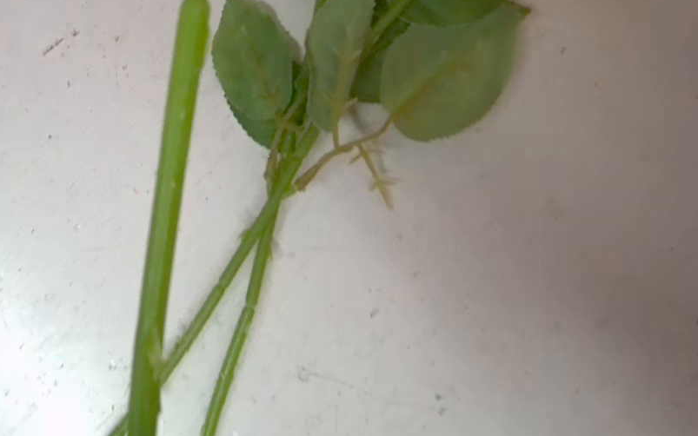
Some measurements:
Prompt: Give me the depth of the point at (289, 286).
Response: 9.8 in

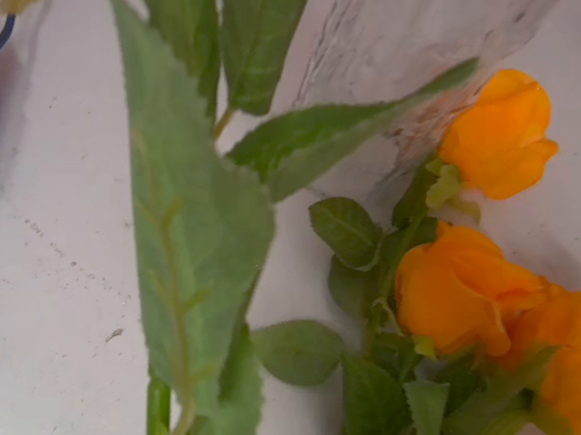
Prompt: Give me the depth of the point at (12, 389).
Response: 8.1 in

